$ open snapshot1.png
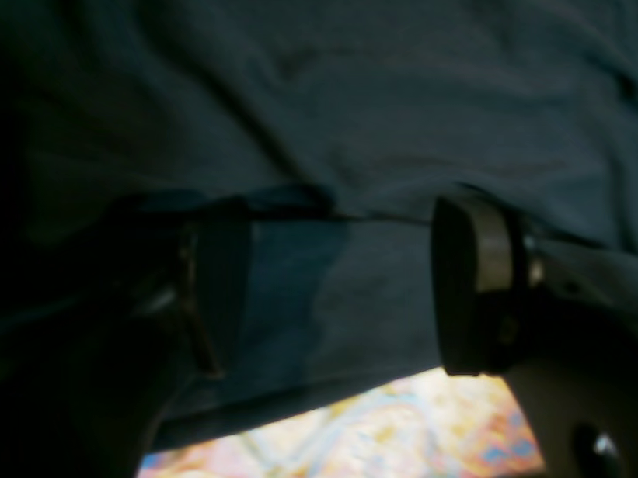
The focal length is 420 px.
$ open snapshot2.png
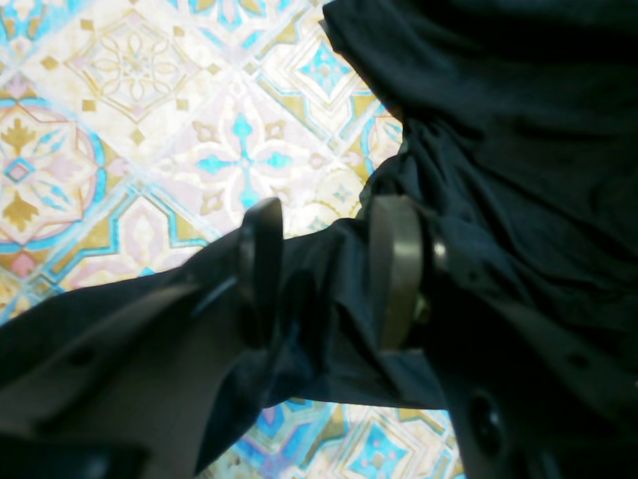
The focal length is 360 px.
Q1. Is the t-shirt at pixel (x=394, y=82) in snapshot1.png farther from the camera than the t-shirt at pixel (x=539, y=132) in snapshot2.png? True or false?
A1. false

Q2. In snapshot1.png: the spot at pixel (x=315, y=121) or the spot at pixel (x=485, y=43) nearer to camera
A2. spot at pixel (x=315, y=121)

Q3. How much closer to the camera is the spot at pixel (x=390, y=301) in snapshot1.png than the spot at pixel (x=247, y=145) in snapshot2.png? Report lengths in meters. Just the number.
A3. 0.051

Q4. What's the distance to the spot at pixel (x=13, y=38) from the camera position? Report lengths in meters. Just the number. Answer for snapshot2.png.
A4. 0.223

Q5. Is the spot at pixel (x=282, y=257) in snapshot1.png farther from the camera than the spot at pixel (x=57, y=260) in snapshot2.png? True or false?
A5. false

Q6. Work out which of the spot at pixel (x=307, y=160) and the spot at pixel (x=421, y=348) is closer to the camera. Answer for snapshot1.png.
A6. spot at pixel (x=307, y=160)

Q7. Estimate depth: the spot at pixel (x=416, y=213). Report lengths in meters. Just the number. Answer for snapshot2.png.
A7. 0.094

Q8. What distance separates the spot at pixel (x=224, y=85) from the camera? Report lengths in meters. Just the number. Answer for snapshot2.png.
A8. 0.240

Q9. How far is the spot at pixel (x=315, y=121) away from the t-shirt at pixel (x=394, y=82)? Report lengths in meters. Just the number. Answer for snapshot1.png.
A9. 0.038

